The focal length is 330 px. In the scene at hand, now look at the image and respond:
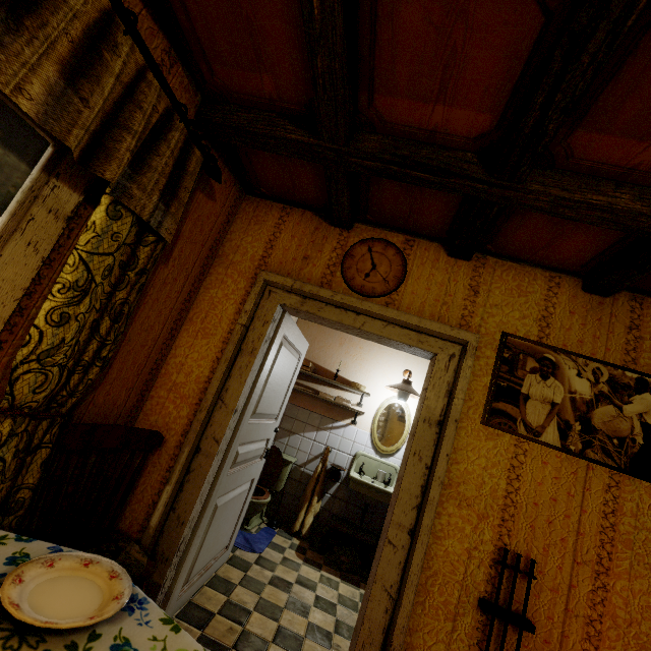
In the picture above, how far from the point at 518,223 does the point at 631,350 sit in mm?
1040

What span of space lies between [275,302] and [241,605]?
90.3 inches

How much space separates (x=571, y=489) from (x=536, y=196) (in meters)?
1.57

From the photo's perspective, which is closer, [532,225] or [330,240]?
[532,225]

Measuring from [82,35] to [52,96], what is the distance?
8.8 inches

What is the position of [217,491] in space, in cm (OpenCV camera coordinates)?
(-71, 110, 215)

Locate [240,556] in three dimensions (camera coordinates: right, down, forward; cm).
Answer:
(-81, 221, 311)

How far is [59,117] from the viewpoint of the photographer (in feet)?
3.31

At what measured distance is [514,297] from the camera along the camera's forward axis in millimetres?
2121

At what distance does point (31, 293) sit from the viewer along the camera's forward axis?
1.29 meters

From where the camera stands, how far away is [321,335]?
494cm

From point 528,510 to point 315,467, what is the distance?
3.06 metres

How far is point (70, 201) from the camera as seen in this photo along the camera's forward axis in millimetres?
1304

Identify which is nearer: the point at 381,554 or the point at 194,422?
the point at 381,554

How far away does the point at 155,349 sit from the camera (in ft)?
6.89

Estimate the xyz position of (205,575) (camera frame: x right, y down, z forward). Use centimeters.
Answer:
(-91, 190, 247)

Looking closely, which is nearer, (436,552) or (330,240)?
(436,552)

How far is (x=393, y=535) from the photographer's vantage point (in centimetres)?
180

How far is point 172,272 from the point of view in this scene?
6.66 feet

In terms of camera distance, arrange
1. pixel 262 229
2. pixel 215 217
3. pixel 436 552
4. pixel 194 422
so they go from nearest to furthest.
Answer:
pixel 436 552 < pixel 194 422 < pixel 215 217 < pixel 262 229

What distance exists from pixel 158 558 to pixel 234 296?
1.65 meters

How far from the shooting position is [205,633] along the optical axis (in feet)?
6.82

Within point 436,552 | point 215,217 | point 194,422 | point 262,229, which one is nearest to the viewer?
point 436,552
